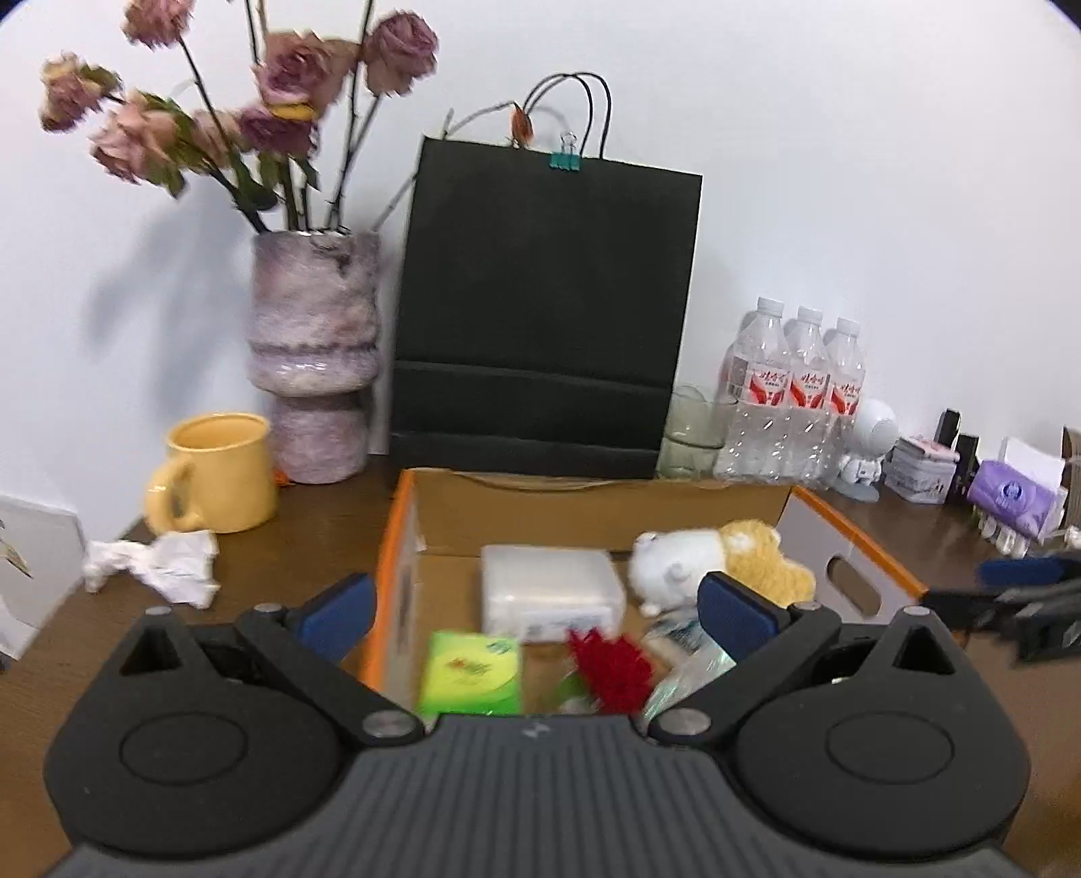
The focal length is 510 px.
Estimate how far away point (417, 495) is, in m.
0.360
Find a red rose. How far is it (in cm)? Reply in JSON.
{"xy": [612, 669], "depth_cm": 22.5}
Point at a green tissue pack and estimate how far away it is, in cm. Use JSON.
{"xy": [471, 674], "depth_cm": 24.4}
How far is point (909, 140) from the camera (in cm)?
47.9
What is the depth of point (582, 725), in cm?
5.9
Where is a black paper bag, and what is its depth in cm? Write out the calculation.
Pixel: (544, 311)
Edge pixels: (398, 300), (682, 335)
Size in pixels = √((682 − 398)² + (335 − 300)²) = 286 px
Physical size ≈ 25.3 cm
Depth = focal length × physical size ÷ size in pixels = 510 × 25.3 ÷ 286 = 45.1 cm
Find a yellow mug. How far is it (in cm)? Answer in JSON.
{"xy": [217, 473], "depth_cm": 34.1}
